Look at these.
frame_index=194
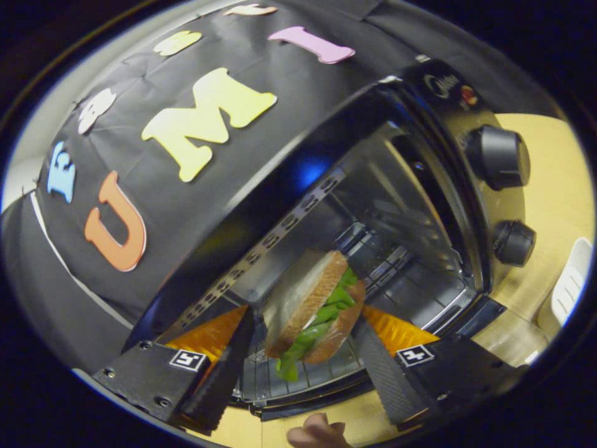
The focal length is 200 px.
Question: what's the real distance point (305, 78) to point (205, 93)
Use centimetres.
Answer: Approximately 28.7 cm.

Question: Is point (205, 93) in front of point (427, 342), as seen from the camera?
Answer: Nope.

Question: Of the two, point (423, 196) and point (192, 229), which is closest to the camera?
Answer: Point (423, 196).

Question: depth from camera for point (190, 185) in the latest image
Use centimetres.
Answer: Approximately 47.1 cm.

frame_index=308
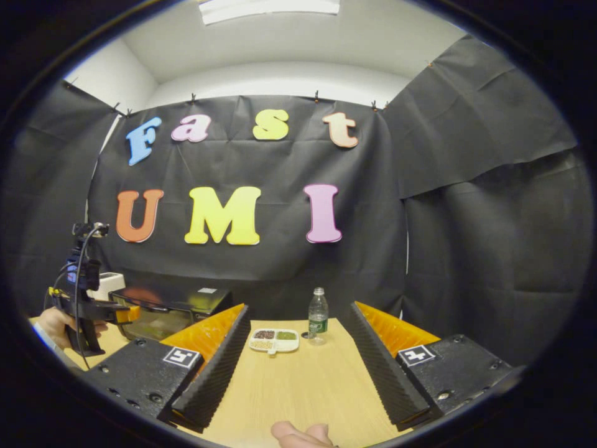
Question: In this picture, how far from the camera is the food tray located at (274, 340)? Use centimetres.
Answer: Approximately 53.5 cm.

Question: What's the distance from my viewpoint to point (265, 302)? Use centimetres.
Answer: Approximately 81.0 cm.

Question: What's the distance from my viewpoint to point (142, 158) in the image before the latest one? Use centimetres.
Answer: Approximately 43.3 cm.

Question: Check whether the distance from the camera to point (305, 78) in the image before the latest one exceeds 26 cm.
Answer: Yep.

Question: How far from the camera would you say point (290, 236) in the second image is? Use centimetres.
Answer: Approximately 87.1 cm.

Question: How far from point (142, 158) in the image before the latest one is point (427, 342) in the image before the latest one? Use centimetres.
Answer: Approximately 70.6 cm.

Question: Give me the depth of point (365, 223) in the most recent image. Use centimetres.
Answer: Approximately 91.6 cm.

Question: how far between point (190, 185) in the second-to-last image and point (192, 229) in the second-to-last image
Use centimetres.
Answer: Approximately 13.5 cm.

